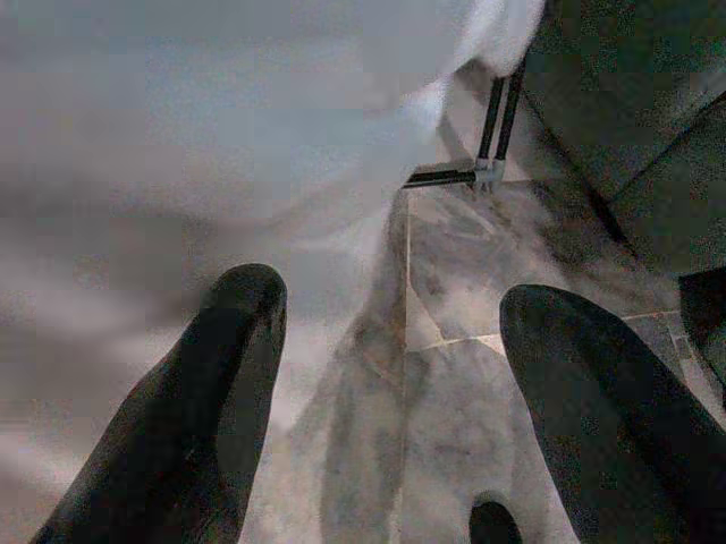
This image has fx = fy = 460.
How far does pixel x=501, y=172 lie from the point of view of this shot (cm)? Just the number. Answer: 81.8
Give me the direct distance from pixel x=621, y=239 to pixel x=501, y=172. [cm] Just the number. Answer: 26.3
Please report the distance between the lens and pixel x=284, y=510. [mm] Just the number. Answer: 620
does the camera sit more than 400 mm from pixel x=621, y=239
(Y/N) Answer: Y
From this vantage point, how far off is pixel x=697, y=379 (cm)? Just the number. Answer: 76.0
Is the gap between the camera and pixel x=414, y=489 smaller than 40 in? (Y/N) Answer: Y
